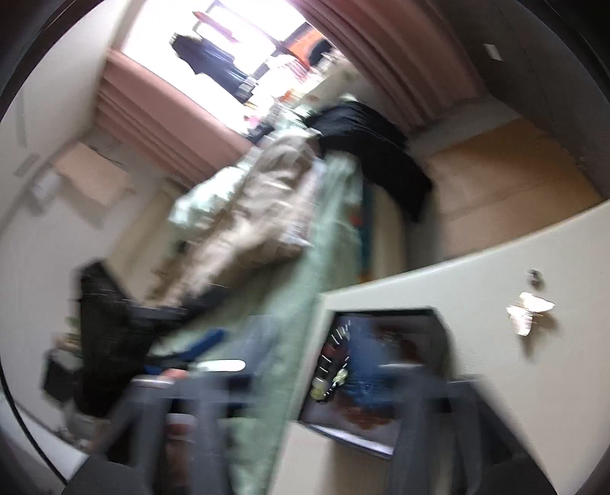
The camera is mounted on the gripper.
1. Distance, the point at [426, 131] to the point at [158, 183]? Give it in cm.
Best guess: 252.2cm.
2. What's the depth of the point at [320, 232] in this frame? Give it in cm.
The depth is 46.8cm.
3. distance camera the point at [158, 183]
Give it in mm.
That's 2056mm.
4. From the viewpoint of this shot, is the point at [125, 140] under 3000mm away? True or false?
true
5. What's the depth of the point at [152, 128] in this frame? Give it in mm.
The depth is 1503mm.
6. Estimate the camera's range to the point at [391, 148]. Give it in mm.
That's 757mm.
